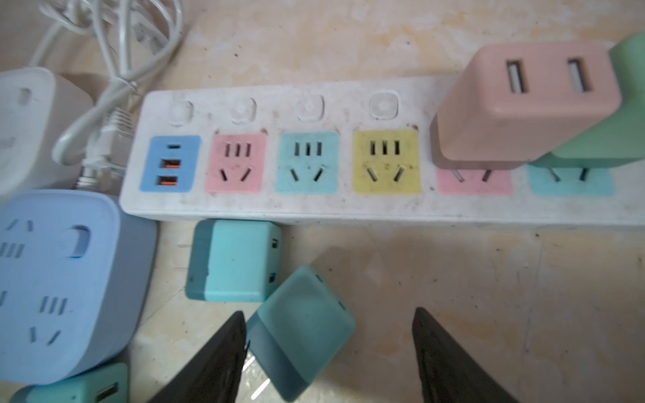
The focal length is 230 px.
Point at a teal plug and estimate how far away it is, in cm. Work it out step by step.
Location: (300, 331)
Edge pixels: (262, 368), (335, 295)
Size in the image = sqrt((335 - 262)^2 + (368 - 295)^2) = 103 px
Physical size ≈ 4.8 cm
Depth = focal length * physical size / size in the image = 230 * 4.8 / 103 = 10.7 cm
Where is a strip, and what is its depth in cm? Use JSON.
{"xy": [314, 206], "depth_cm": 11.8}
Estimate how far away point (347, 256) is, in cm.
13.9
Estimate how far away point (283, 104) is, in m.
0.134
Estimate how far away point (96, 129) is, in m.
0.154
